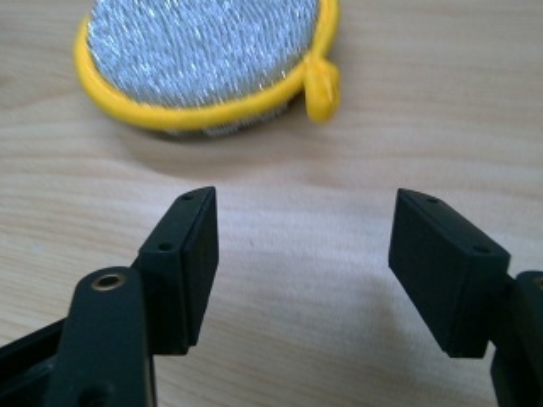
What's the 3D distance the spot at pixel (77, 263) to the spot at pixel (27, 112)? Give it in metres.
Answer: 0.092 m
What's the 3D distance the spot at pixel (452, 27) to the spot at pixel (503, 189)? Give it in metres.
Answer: 0.092 m
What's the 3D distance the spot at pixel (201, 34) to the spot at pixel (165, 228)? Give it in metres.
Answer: 0.096 m
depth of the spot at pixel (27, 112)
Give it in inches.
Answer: 7.0 in
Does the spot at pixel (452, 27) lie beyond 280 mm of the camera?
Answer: no
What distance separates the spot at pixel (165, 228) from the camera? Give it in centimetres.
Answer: 8.2 cm
